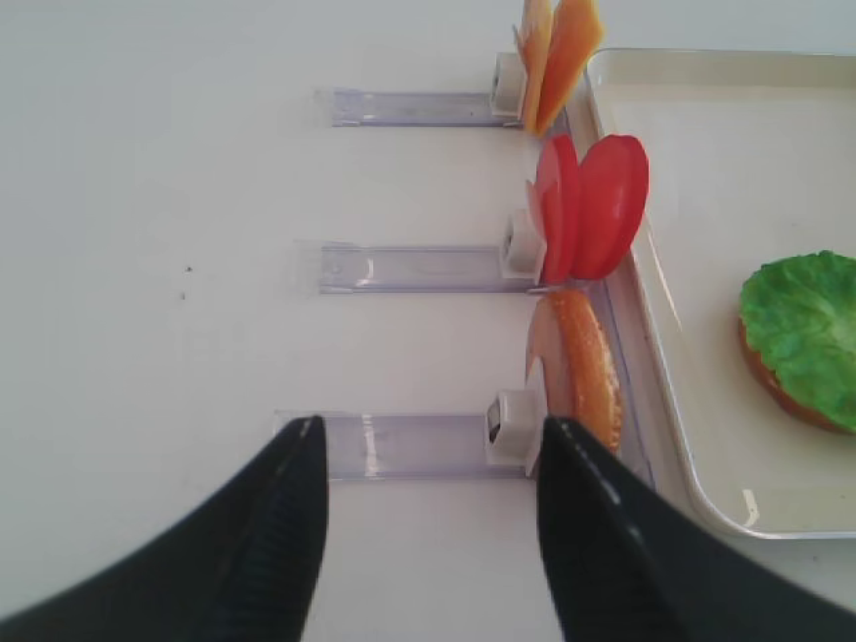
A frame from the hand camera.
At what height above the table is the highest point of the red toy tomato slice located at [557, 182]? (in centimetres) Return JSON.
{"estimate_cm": 8.0}
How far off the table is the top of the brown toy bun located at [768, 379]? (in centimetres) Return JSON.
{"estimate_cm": 1.7}
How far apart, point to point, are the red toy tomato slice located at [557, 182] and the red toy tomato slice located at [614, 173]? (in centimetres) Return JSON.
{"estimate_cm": 3.1}
